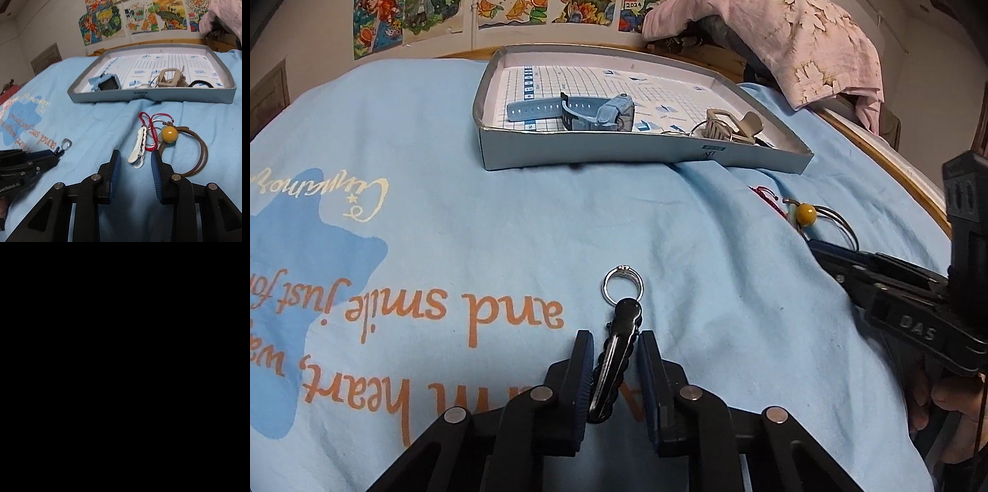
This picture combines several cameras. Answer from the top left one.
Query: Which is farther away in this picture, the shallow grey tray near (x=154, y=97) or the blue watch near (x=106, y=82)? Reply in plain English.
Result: When the shallow grey tray near (x=154, y=97) and the blue watch near (x=106, y=82) are compared by camera distance, the farther is the blue watch.
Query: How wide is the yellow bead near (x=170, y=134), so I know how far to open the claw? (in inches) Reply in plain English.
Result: A gripper closing on the yellow bead near (x=170, y=134) needs an opening of about 0.7 in.
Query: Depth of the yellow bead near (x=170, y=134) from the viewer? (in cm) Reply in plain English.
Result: The yellow bead near (x=170, y=134) appears at a camera distance of 12.7 cm.
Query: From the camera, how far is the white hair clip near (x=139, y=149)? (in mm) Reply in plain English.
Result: The white hair clip near (x=139, y=149) lies at roughly 127 mm from the camera.
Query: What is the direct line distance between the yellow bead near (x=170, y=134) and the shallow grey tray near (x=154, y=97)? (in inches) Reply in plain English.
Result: The real-world distance between the yellow bead near (x=170, y=134) and the shallow grey tray near (x=154, y=97) is approximately 3.5 in.
